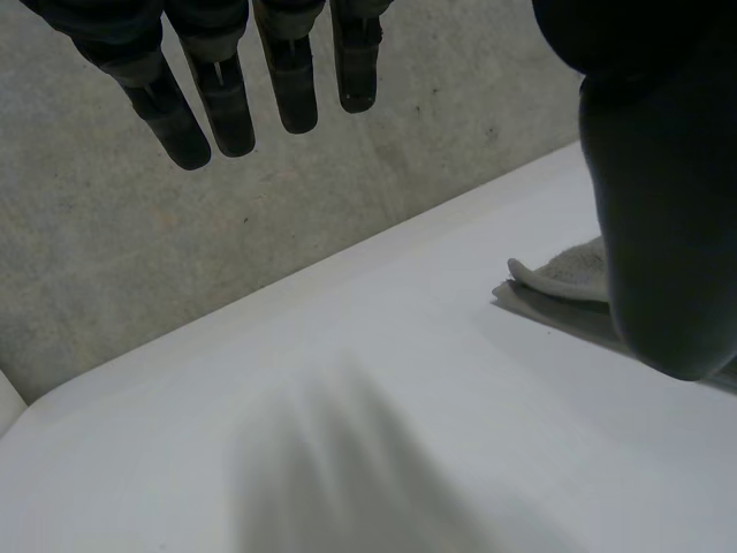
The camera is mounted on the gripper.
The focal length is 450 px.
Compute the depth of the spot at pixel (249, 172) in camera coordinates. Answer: The spot at pixel (249, 172) sits about 0.631 m away.
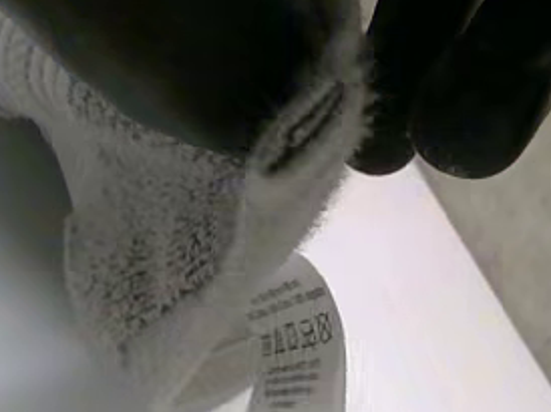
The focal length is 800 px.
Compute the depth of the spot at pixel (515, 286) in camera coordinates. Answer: The spot at pixel (515, 286) sits about 0.667 m away.
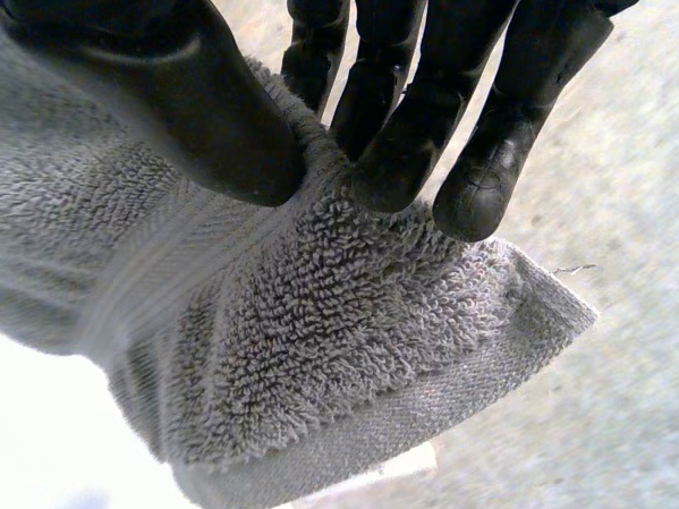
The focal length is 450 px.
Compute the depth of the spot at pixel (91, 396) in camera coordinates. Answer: The spot at pixel (91, 396) sits about 0.579 m away.
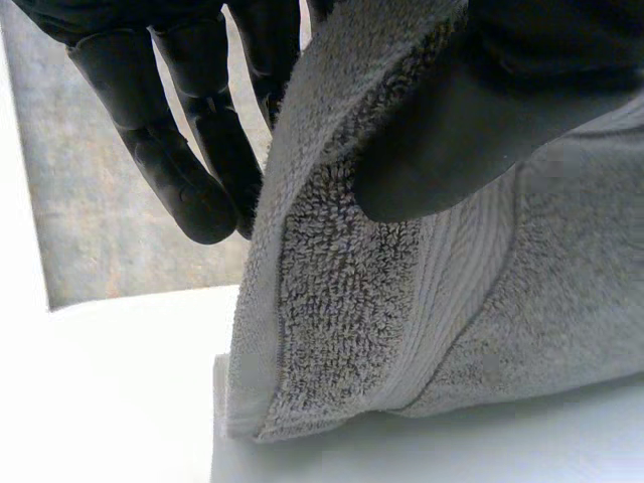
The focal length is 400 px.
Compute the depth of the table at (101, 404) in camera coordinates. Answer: The table at (101, 404) sits about 0.326 m away.
